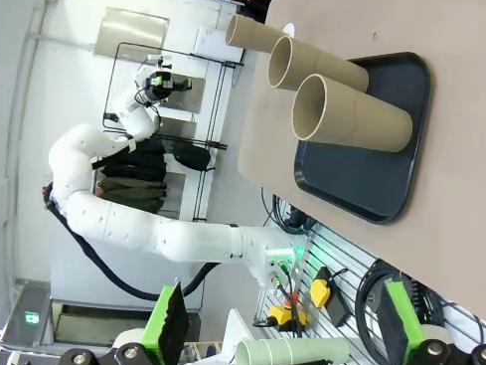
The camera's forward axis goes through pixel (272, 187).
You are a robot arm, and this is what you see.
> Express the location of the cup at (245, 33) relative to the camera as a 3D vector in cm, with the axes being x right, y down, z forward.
(-6.7, -39.3, 84.5)
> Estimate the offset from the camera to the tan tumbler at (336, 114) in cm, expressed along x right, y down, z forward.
(7.6, -8.9, 41.7)
